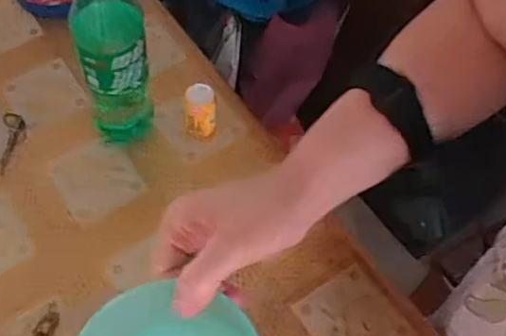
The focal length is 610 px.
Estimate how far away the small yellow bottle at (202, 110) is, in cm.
61.3
